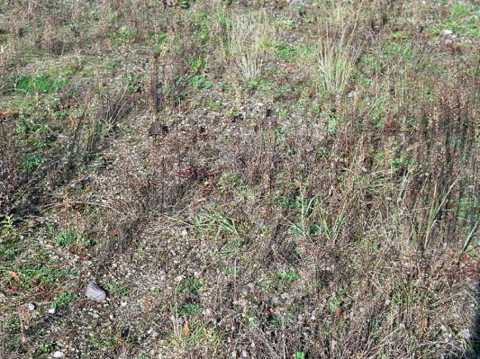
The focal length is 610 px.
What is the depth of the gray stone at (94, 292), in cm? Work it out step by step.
Edge pixels: (85, 293), (106, 293)
Actual size ≈ 15.0 cm
Apparent size = 106 − 85 = 21 px
Distance = focal length × actual size ÷ apparent size = 610 × 15.0 ÷ 21 = 435.7 cm
